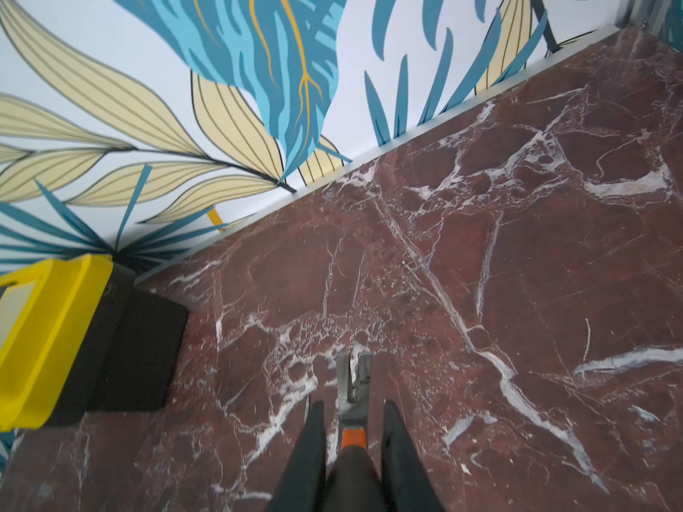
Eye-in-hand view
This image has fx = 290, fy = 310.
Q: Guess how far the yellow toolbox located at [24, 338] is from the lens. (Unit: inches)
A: The camera is 11.8 inches from the yellow toolbox located at [24, 338].
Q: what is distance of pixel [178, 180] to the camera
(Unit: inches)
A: 18.1 inches from the camera.
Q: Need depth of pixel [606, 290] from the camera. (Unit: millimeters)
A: The depth is 244 millimeters.
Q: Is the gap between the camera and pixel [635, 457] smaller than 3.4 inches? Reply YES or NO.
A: NO
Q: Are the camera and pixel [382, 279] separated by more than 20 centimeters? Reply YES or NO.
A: YES
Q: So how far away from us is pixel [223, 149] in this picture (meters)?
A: It's roughly 0.433 meters from the lens.
